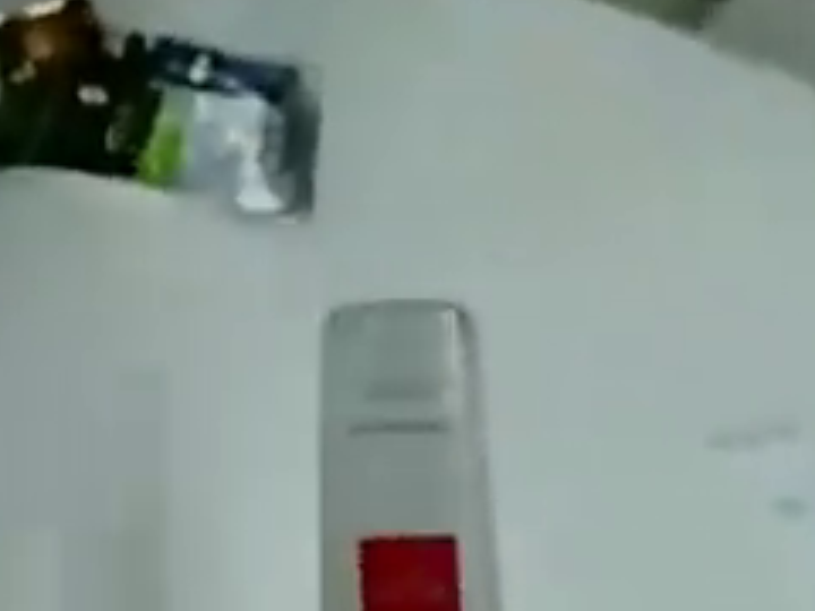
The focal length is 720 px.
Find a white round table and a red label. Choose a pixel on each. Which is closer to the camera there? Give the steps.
White round table: pixel (725, 517), depth ≈ 30.8 cm
Red label: pixel (405, 554), depth ≈ 10.4 cm
Comparison: 10.4 < 30.8
Answer: red label
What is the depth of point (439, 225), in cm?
34.0
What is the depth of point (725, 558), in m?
0.295
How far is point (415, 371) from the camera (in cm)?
12.0
